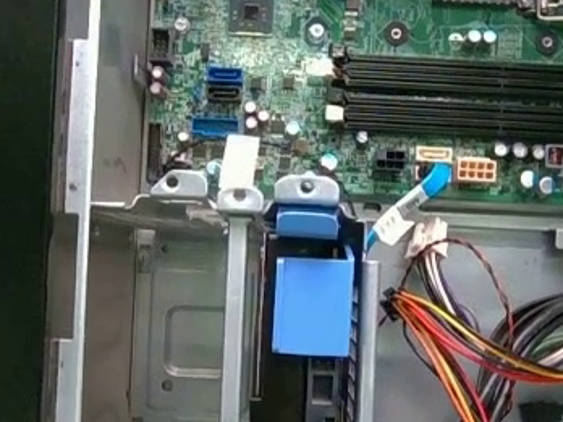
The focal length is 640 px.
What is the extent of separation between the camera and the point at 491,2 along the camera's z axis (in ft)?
1.049

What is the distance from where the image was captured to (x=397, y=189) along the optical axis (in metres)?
0.317

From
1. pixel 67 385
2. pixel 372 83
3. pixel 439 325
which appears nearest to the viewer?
pixel 67 385

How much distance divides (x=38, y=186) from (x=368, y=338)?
0.098 metres

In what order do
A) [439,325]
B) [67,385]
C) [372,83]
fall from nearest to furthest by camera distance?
[67,385] → [439,325] → [372,83]

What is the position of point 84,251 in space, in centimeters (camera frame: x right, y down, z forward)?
(-5.0, 1.1, 16.5)

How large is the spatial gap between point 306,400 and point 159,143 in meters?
0.176

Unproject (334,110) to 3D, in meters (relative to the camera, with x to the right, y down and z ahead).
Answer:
(0.024, -0.046, 0.297)

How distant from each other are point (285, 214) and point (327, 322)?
32 millimetres

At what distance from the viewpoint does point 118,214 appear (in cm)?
20.9

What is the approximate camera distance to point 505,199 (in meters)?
0.317

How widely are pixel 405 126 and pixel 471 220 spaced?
59 mm

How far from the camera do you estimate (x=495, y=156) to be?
0.314 meters

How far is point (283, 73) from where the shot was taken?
0.320 m

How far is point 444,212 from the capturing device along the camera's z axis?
0.323m

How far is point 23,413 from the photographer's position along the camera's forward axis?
15.5cm

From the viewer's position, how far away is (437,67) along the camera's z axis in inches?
12.40

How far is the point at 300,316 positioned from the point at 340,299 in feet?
0.039

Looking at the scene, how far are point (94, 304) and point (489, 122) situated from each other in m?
0.201

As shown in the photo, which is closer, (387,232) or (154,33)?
(387,232)

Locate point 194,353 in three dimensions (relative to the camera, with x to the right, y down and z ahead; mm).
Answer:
(-44, 73, 326)

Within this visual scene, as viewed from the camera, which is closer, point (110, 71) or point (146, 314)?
point (110, 71)
